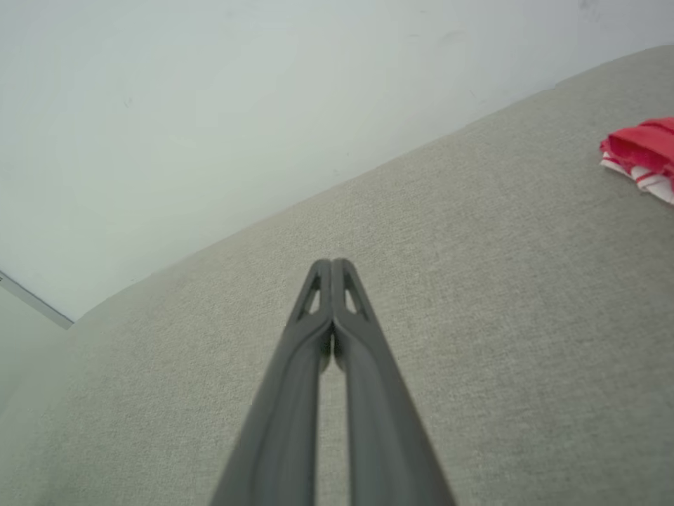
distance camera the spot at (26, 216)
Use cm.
Roughly 82.0cm.
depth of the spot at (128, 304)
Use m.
I'd say 0.566m.
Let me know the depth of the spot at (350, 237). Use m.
That's 0.352m.
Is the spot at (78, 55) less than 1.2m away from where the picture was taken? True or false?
true
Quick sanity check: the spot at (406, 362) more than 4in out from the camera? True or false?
true
